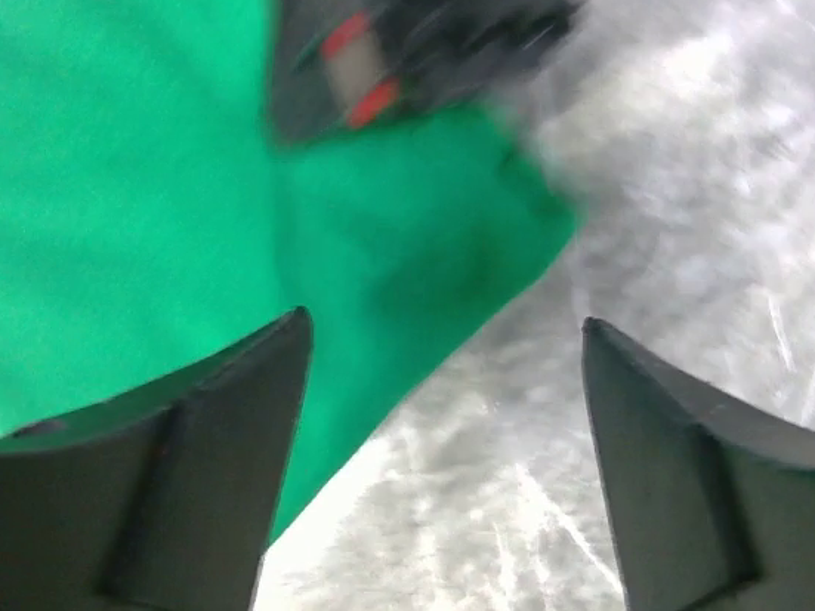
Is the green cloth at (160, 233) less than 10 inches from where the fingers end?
Yes
